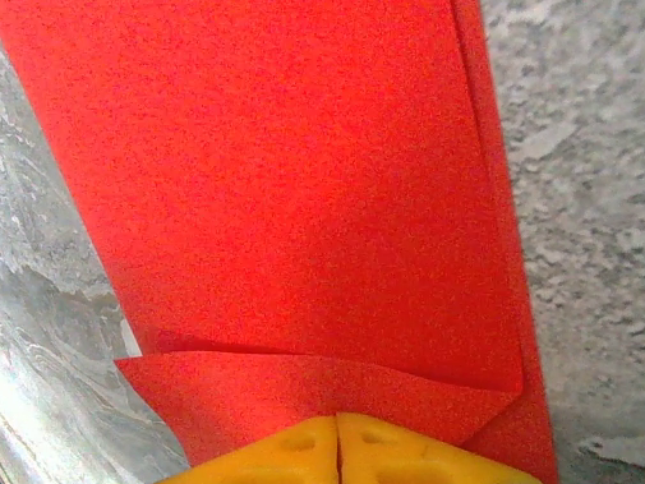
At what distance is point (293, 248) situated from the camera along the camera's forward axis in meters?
0.086

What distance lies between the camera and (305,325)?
91 mm

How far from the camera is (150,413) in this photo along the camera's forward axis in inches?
5.83

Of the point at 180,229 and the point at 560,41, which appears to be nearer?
the point at 560,41

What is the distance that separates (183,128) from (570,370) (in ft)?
0.244

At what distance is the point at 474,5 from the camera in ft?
0.176

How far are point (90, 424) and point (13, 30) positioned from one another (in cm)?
13.7

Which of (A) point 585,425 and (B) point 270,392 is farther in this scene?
(B) point 270,392

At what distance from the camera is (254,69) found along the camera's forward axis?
7.7cm

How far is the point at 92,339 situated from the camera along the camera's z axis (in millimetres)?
156

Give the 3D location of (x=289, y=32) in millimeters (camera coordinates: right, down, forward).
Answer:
(-5, -29, 70)

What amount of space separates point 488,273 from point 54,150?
0.367 feet

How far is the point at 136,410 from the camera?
0.504ft

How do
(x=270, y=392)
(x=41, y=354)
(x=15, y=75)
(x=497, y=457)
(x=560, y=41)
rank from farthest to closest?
(x=41, y=354), (x=15, y=75), (x=270, y=392), (x=497, y=457), (x=560, y=41)

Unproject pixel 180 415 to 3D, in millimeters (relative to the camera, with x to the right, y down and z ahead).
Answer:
(-37, 45, 129)

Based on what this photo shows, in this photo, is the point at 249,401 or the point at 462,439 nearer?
the point at 462,439

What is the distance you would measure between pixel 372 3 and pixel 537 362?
0.050 m

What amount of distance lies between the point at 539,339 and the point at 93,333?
13.5cm

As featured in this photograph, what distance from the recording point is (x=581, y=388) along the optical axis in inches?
2.38

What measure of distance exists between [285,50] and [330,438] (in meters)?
0.059

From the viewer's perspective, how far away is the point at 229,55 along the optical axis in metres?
0.079

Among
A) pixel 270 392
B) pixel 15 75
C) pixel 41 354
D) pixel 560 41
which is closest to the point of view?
pixel 560 41

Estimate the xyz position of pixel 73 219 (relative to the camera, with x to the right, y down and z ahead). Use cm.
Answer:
(-6.6, -0.6, 13.5)
